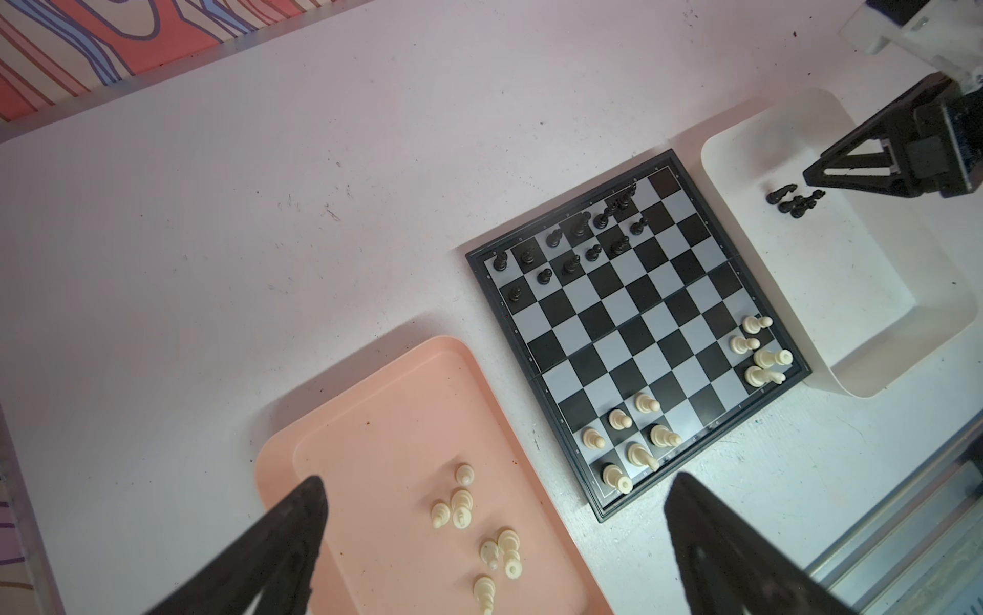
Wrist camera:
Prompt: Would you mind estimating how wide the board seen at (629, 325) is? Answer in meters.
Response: 0.245

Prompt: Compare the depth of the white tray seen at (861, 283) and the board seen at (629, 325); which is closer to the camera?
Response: board

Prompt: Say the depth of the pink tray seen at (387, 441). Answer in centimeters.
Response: 30.6

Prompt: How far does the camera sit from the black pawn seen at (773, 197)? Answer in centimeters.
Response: 37.9

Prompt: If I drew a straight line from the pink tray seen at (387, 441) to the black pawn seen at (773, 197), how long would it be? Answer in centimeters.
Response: 46.7

